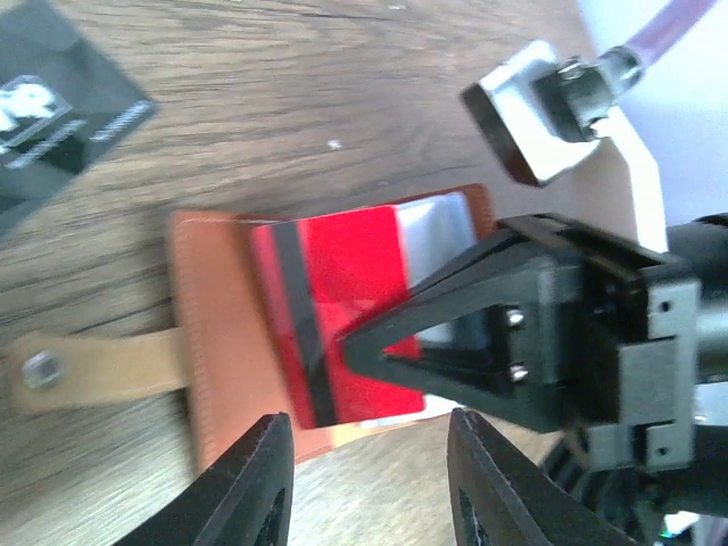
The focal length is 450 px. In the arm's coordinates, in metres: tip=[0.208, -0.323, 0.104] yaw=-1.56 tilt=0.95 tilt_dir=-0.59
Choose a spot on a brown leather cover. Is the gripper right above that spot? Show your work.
Brown leather cover: pixel (239, 386)
Going straight down, the gripper lands at: (221, 431)
Error right in the picture ~ 0.005 m
Error up in the picture ~ 0.016 m
Picture right, in the arm's axes = (cos(yaw), sin(yaw)) = (cos(-1.56), sin(-1.56)) = (0.011, -1.000)
Picture up, in the arm's axes = (-sin(yaw), cos(yaw)) = (1.000, 0.011)
Move = error right * picture right + error up * picture up = 0.005 * (0.011, -1.000) + 0.016 * (1.000, 0.011) = (0.016, -0.005) m
Target = tip + move = (0.208, -0.323) + (0.016, -0.005) = (0.224, -0.328) m
Length of the move = sqrt(0.016**2 + (-0.005)**2) = 0.017 m
Lined up (within 0.02 m)? 0.017 < 0.02, so yes
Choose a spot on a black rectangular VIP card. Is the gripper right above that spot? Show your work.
Black rectangular VIP card: pixel (69, 105)
Going straight down, the gripper lands at: (221, 431)
Error right in the picture ~ -0.064 m
Error up in the picture ~ 0.114 m
Picture right, in the arm's axes = (cos(yaw), sin(yaw)) = (cos(-1.56), sin(-1.56)) = (0.011, -1.000)
Picture up, in the arm's axes = (-sin(yaw), cos(yaw)) = (1.000, 0.011)
Move = error right * picture right + error up * picture up = -0.064 * (0.011, -1.000) + 0.114 * (1.000, 0.011) = (0.113, 0.065) m
Target = tip + move = (0.208, -0.323) + (0.113, 0.065) = (0.321, -0.258) m
Length of the move = sqrt(0.113**2 + 0.065**2) = 0.130 m
Lined up (within 0.02 m)? 0.130 >= 0.02, so no
